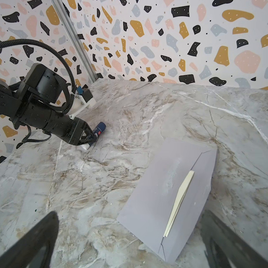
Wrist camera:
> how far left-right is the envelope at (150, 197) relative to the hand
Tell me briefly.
Probably 4.5 centimetres right.
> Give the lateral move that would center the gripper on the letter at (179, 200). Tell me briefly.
9.6 centimetres right, roughly.
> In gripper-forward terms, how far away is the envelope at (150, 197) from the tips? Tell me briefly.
15.5 centimetres.
